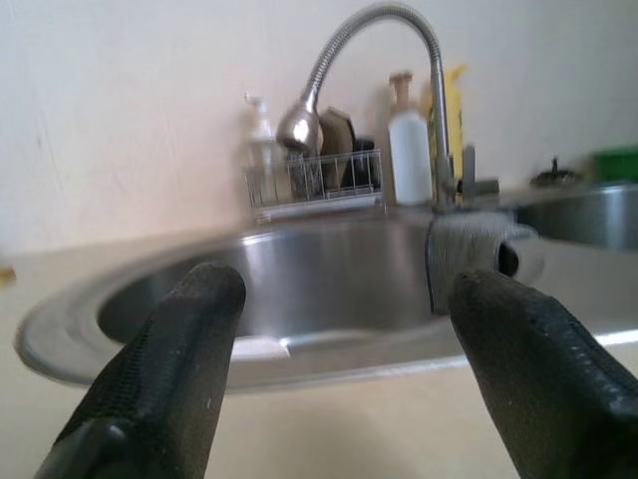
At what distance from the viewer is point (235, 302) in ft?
0.32

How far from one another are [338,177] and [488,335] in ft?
1.70

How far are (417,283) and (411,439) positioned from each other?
1.283 ft

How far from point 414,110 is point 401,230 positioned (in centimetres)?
19.2

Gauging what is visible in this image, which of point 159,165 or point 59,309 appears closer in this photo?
point 59,309

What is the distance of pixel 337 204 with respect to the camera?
1.930ft

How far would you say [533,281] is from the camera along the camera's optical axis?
0.27 metres

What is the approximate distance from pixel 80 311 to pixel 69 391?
152mm

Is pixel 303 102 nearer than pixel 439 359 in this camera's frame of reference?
No

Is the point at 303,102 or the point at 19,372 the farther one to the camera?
the point at 303,102

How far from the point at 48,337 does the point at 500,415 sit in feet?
1.00

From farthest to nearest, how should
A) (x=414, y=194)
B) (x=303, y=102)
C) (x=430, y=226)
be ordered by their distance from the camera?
(x=414, y=194)
(x=430, y=226)
(x=303, y=102)

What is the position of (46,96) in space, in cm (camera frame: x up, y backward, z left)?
(22.0, -60.7, 41.7)

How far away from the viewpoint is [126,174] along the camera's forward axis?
0.64 metres

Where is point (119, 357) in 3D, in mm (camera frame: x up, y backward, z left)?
(-18, -63, 32)

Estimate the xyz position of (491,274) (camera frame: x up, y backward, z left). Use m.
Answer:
(-0.008, -0.092, -0.039)

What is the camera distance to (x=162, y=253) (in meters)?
0.51

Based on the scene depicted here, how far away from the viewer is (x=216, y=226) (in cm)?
65.9

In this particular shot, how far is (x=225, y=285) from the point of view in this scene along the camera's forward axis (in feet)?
0.29

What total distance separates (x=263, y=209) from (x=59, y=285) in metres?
0.27

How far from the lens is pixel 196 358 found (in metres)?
0.07

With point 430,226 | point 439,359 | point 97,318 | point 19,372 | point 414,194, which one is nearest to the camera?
point 439,359

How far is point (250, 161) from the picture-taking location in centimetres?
61.5
